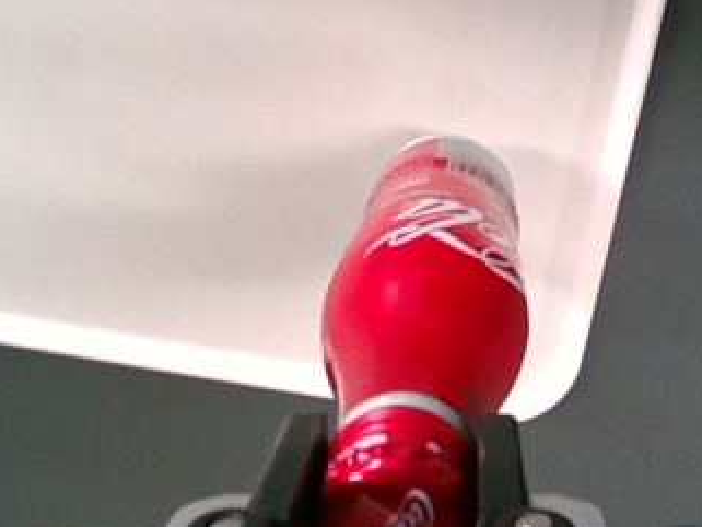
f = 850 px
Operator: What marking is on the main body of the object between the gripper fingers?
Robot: white flowing script lettering
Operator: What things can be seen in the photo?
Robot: a red Coke bottle, a pale tray, gripper fingers, a dark grey surface
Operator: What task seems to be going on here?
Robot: The gripper is holding a red bottle over a tray, either placing it there or picking it up.
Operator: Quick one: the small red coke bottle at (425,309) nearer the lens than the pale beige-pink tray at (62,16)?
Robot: Yes.
